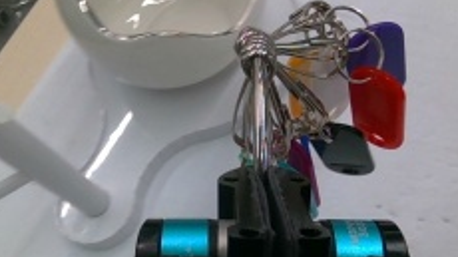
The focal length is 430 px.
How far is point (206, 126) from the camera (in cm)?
29.7
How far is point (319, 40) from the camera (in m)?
0.156
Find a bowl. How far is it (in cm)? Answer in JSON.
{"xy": [158, 0], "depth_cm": 30.9}
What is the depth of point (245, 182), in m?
0.110
